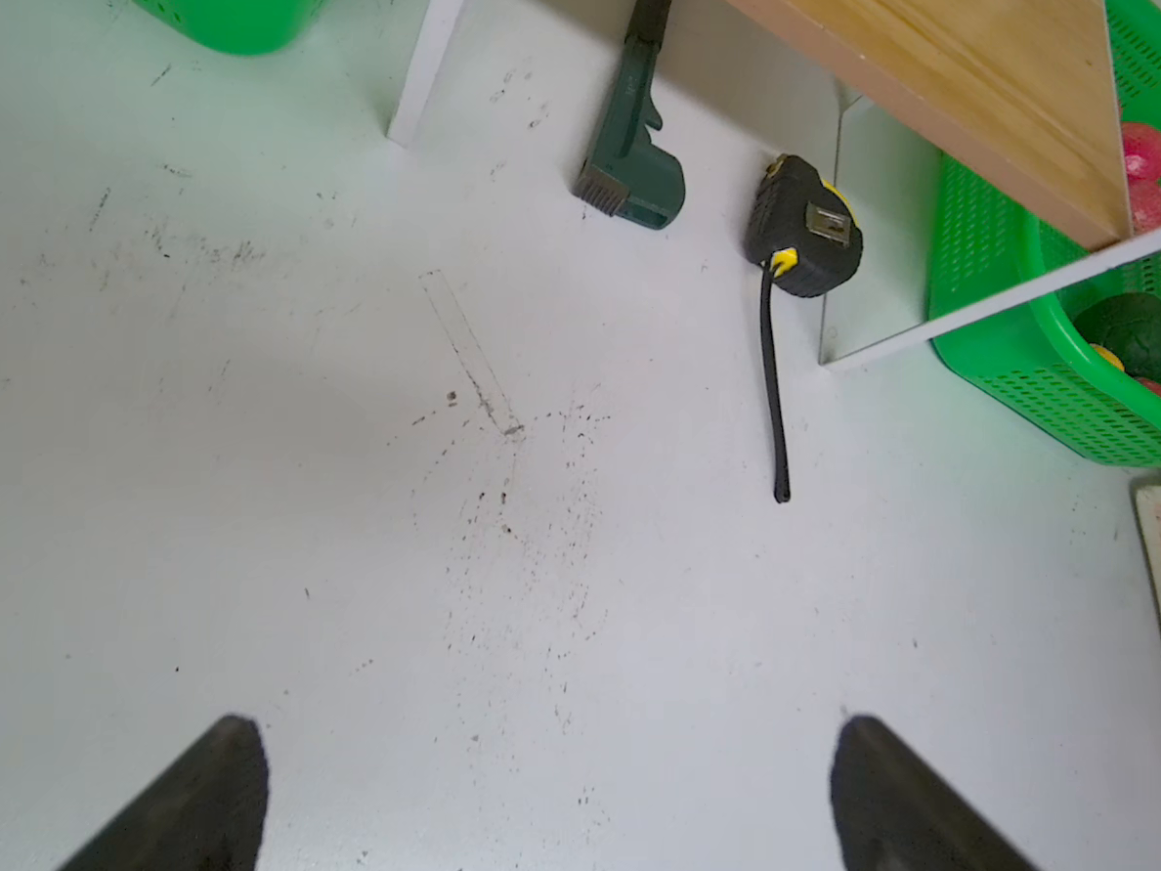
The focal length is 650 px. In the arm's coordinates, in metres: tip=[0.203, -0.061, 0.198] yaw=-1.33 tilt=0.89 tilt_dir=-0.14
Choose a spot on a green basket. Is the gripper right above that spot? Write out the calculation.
Green basket: at (1019, 352)
Going straight down, the gripper lands at: (344, 682)
Offset right in the picture ≈ 0.376 m
Offset up in the picture ≈ 0.165 m
Picture right, in the arm's axes = (cos(yaw), sin(yaw)) = (cos(-1.33), sin(-1.33)) = (0.238, -0.971)
Picture up, in the arm's axes = (-sin(yaw), cos(yaw)) = (0.971, 0.238)
Move = offset right × picture right + offset up × picture up = 0.376 × (0.238, -0.971) + 0.165 × (0.971, 0.238) = (0.250, -0.326) m
Goal = tip + move = (0.203, -0.061) + (0.250, -0.326) = (0.453, -0.387) m
Length of the move = √(0.250² + (-0.326)²) = 0.411 m
Lined up (within 0.02 m)? 0.411 ≥ 0.02, so no
